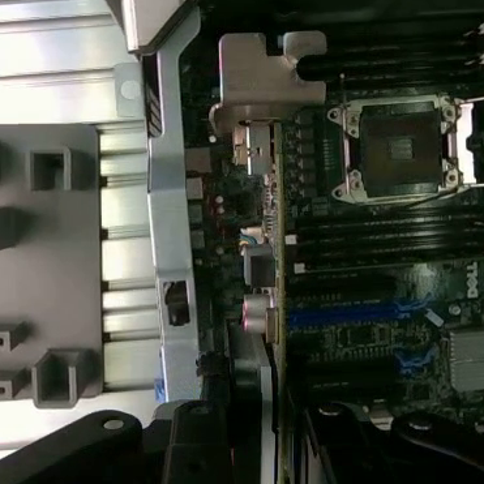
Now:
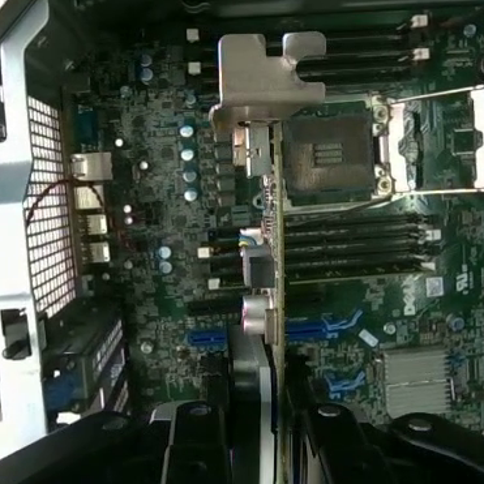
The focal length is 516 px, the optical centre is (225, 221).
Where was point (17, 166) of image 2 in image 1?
[173, 157]
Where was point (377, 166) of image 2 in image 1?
[445, 160]
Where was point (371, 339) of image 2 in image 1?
[437, 320]
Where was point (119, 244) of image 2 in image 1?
[211, 232]
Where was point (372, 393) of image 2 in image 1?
[437, 370]
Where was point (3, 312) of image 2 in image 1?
[166, 284]
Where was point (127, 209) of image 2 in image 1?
[219, 199]
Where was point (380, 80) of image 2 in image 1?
[448, 82]
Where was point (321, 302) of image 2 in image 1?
[394, 285]
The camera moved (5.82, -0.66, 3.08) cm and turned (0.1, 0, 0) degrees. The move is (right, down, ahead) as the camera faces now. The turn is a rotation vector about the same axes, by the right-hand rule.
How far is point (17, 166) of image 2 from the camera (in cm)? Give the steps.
Same point in image 1: (173, 157)
Lens distortion: small
Without the rotation = (173, 157) rotated by (-0.1, 0, 0) degrees = (173, 158)
Shift in x = 173 - 17 = 156 px
Pixels from centre = 173 - 225 = -52 px
Depth = (focal length * move right - pixels from centre * move ahead) / shift = (516 * 5.82 - (-52) * 3.08) / 156 = (3003.12 - (-160.16)) / 156 = 3163.28 / 156 = 20.3 cm
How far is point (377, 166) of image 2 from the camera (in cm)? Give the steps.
Same point in image 1: (445, 160)
Lens distortion: small
Without the rotation = (445, 160) rotated by (-0.1, 0, 0) degrees = (445, 161)
Shift in x = 445 - 377 = 68 px
Pixels from centre = 445 - 225 = 220 px
Depth = (focal length * move right - pixels from centre * move ahead) / shift = (516 * 5.82 - 220 * 3.08) / 68 = (3003.12 - 677.6) / 68 = 2325.52 / 68 = 34.2 cm
